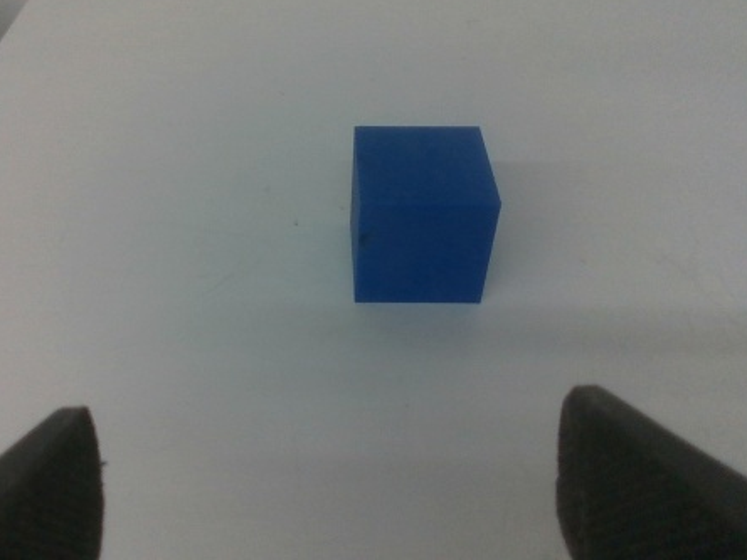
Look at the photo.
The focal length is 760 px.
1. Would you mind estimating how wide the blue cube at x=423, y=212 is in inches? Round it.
2 inches
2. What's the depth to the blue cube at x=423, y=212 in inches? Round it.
10 inches
